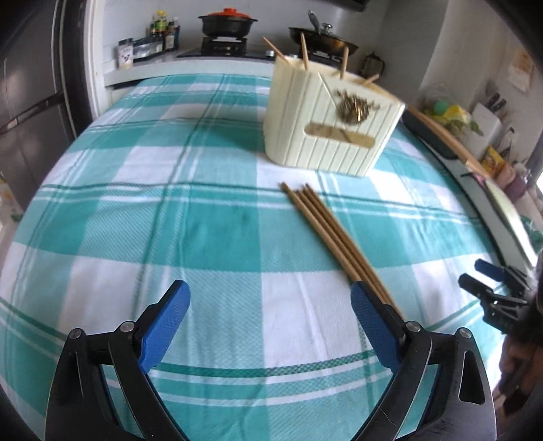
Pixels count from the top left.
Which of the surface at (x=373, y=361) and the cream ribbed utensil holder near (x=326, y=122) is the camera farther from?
the cream ribbed utensil holder near (x=326, y=122)
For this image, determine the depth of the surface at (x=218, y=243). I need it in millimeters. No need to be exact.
175 millimetres
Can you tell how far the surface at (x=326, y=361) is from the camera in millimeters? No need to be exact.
127 millimetres
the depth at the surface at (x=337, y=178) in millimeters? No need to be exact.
266 millimetres
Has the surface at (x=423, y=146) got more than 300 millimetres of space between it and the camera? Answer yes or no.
yes
